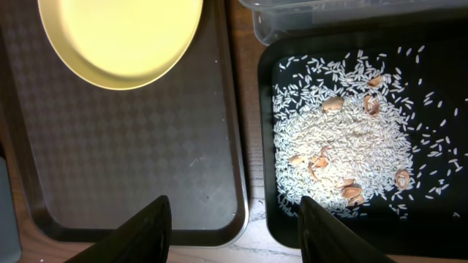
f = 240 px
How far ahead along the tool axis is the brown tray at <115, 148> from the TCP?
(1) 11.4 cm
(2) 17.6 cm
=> 2
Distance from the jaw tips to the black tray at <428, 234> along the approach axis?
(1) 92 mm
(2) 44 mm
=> 1
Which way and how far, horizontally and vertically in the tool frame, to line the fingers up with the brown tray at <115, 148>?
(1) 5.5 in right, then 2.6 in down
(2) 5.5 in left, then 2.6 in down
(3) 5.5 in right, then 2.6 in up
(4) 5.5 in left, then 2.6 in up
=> 2
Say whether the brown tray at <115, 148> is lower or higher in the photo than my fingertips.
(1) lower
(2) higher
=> 2
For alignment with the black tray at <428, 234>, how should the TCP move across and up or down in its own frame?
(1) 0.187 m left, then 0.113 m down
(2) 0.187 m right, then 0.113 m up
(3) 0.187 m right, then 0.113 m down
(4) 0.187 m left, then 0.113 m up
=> 3
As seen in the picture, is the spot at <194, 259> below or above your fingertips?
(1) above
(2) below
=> 2
